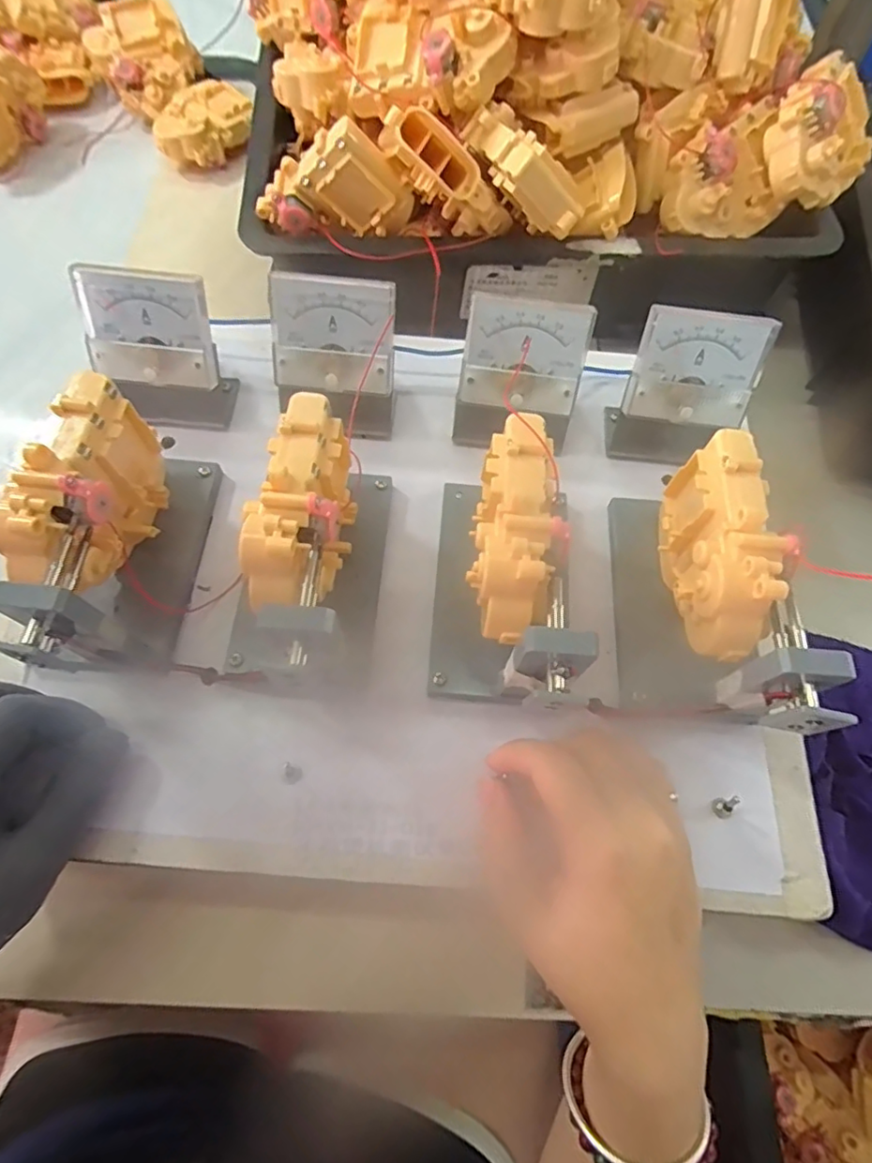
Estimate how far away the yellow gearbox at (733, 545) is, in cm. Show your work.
Endpoints: (690, 458), (758, 645)
Actual size ≈ 9.1 cm
Apparent size = √((758 − 690)² + (645 − 458)²) = 199 px
Focal length ≈ 580 px
Depth = focal length × actual size / apparent size = 580 × 9.1 / 199 = 26.5 cm
